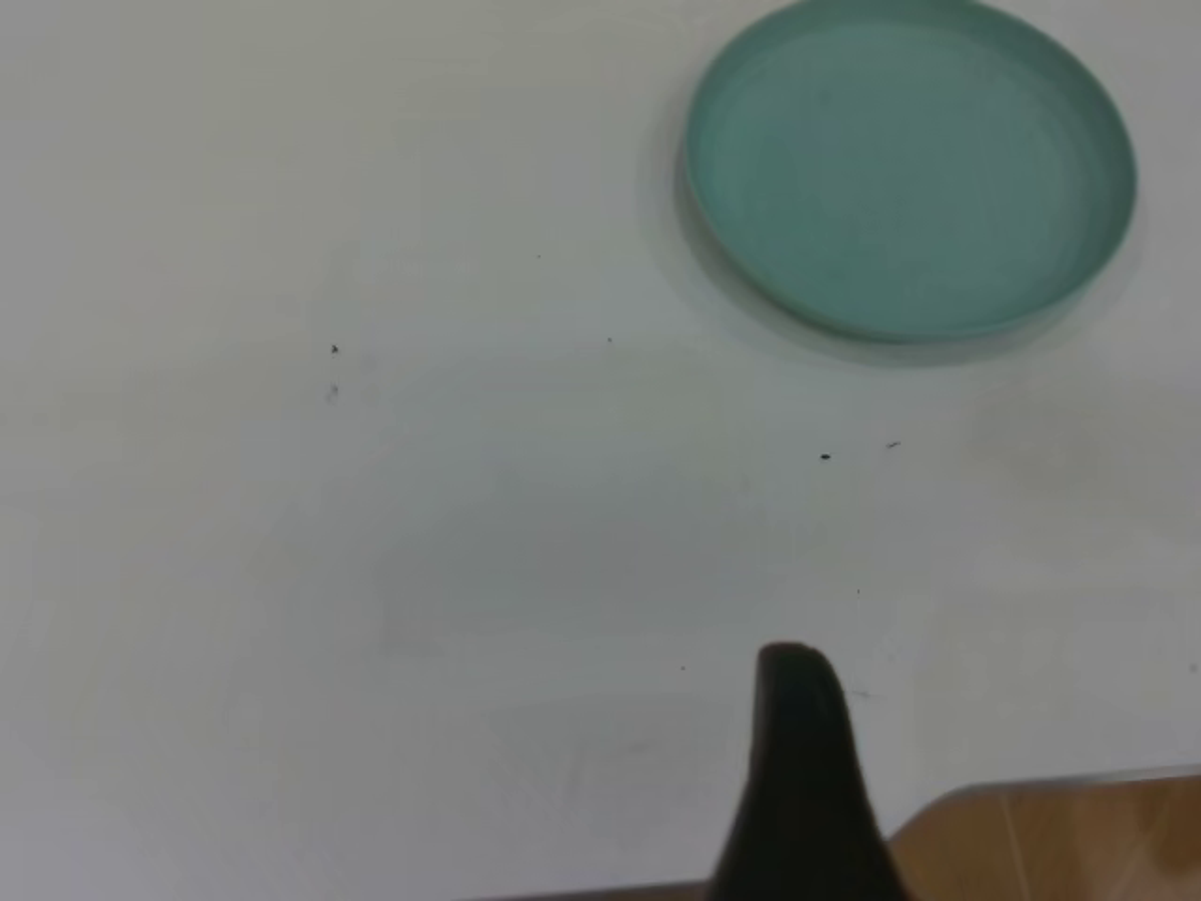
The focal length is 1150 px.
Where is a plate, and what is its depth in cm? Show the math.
Position in the image: (911, 167)
Endpoints: (687, 169), (1134, 169)
Apparent size = 1134 − 687 = 447 px
Physical size ≈ 19.8 cm
Depth = focal length × physical size / apparent size = 1150 × 19.8 / 447 = 50.9 cm
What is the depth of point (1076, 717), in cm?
42.3
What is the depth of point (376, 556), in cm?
44.7
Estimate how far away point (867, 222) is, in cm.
51.3
